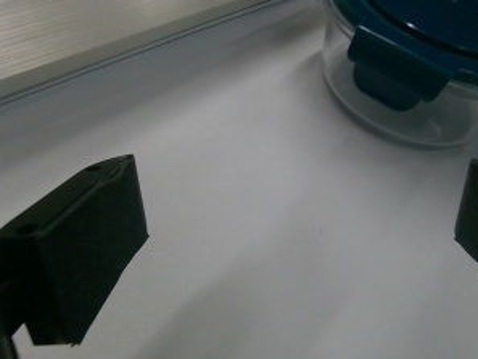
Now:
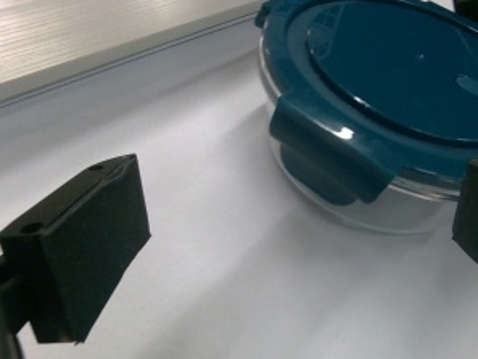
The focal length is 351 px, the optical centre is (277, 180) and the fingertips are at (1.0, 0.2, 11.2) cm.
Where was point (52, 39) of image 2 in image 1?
[26, 41]
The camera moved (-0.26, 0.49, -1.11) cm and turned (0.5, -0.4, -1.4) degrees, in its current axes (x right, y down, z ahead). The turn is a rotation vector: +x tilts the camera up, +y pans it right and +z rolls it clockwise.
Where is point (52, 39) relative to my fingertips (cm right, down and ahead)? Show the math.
Same point in image 1: (26, 41)
Lens distortion: small
Without the rotation = (26, 41) rotated by (-0.5, 0.4, 1.4) degrees = (34, 39)
Parallax in x = 34 - 52 = -18 px
Pixels from centre = 34 - 277 = -243 px
Depth = (focal length * move right - pixels from centre * move ahead) / parallax = (351 * (-0.26) - (-243) * (-1.11)) / (-18) = (-91.26 - 269.73) / (-18) = -360.99 / (-18) = 20.1 cm
Right of the camera: about -13.0 cm
Down from the camera: about -8.2 cm
From the fingertips = (right, down, depth) - fingertips = (-13.0, -8.2, 20.1) - (1.0, 0.2, 11.2) = (-14.0, -8.4, 8.9) cm
Between the fingers? no
